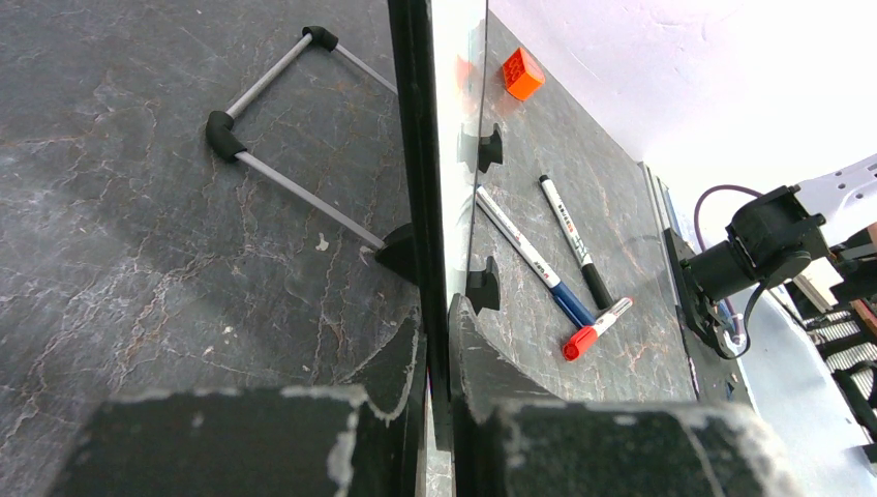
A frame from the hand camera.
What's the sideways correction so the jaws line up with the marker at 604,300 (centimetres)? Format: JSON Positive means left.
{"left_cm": -13.7}
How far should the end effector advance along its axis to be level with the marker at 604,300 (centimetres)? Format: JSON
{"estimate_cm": 12.7}
